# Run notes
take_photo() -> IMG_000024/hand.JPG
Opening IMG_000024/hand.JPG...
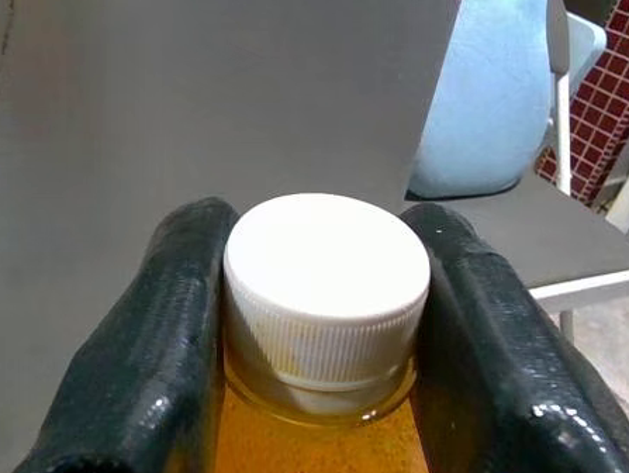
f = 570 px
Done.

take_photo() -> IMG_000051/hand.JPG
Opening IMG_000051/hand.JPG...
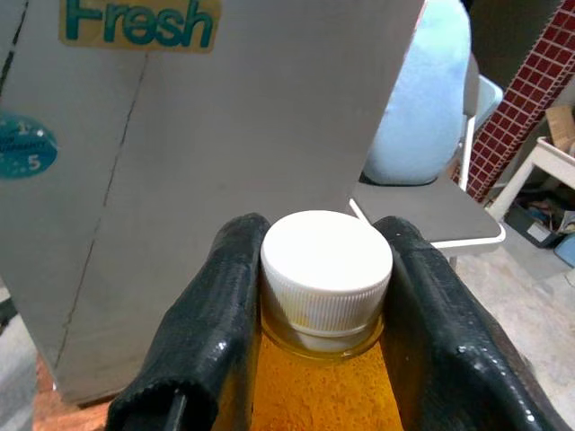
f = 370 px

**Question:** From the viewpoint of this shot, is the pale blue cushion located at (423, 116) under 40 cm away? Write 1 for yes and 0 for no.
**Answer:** 0

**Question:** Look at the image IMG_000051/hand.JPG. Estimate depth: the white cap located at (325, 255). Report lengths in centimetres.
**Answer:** Approximately 7.5 cm

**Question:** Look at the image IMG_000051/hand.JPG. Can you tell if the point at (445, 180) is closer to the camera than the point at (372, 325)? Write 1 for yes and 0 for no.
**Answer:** 0

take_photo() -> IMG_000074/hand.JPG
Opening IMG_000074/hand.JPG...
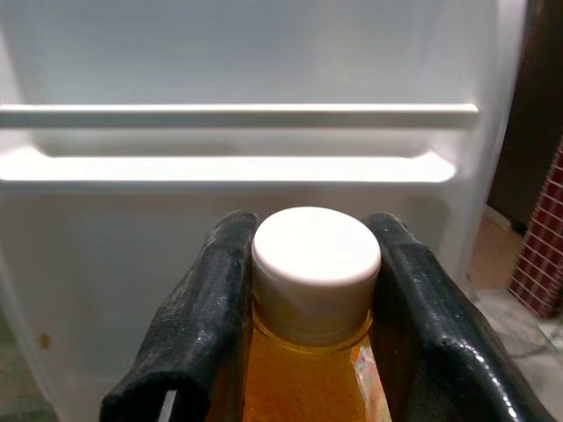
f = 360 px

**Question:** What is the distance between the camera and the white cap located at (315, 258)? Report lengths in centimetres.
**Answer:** Approximately 7.3 cm

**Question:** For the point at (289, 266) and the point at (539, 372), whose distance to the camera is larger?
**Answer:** The point at (539, 372)

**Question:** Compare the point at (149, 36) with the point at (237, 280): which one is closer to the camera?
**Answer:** The point at (237, 280)

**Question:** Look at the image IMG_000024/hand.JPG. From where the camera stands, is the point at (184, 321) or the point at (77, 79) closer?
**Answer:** The point at (184, 321)

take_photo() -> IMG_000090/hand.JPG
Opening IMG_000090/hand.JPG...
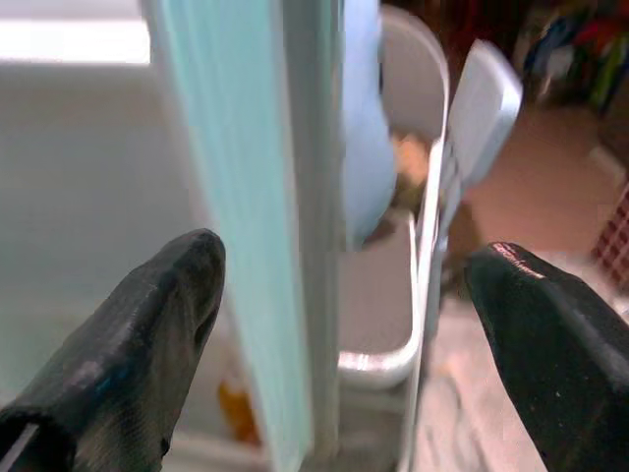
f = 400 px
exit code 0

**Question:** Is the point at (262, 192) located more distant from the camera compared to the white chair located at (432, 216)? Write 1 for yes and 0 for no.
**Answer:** 0

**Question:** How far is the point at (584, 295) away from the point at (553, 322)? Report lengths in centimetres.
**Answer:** Approximately 0.8 cm

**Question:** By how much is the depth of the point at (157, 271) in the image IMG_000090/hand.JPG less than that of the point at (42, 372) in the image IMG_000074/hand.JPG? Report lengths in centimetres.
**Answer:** 26.2 cm

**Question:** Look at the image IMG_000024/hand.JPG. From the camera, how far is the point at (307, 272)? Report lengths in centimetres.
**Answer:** Approximately 7.5 cm

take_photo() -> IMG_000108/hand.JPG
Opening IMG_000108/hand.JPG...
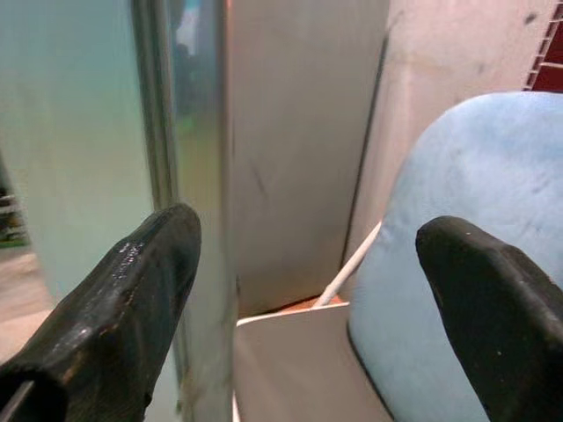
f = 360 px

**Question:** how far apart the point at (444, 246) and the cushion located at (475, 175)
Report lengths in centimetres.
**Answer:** Approximately 41.7 cm

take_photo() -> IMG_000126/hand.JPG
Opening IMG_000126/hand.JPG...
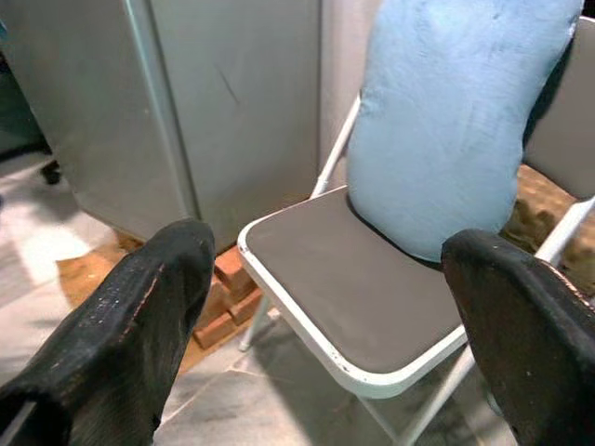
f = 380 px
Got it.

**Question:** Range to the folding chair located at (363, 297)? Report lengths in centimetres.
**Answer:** Approximately 58.0 cm

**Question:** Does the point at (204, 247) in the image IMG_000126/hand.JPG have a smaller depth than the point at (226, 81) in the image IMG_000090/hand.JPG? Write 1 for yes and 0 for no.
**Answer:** 1

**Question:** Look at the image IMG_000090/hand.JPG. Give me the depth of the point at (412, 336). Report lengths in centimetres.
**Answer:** Approximately 57.5 cm

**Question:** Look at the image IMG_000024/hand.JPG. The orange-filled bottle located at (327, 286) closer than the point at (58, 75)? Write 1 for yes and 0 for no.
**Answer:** 1

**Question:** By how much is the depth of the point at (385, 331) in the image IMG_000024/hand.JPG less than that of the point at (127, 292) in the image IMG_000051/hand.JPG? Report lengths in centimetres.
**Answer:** 40.5 cm

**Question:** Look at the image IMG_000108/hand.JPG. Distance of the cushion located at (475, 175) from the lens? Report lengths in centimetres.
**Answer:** Approximately 44.9 cm

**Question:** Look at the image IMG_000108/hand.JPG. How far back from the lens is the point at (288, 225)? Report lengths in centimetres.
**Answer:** Approximately 88.4 cm

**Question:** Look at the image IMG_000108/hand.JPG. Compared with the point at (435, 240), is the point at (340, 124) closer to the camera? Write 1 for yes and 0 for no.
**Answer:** 0

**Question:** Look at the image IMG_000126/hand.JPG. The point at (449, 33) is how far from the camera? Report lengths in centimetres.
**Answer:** Approximately 53.9 cm

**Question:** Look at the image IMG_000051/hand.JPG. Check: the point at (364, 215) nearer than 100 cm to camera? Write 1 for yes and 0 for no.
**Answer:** 1

